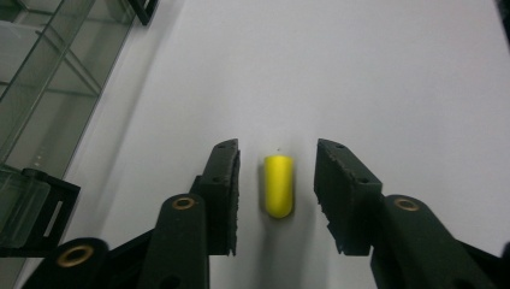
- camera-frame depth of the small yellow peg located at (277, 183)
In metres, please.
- 0.108 m or so.
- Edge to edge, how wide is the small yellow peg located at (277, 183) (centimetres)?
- I'd estimate 1.2 cm.
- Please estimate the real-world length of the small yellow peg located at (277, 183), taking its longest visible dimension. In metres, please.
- Roughly 0.026 m.
